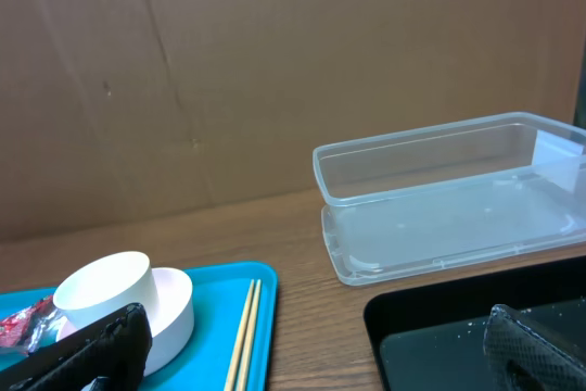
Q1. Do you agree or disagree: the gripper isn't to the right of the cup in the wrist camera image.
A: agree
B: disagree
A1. B

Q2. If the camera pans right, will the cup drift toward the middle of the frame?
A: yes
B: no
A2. B

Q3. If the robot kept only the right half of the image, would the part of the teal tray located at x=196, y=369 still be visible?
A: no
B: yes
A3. A

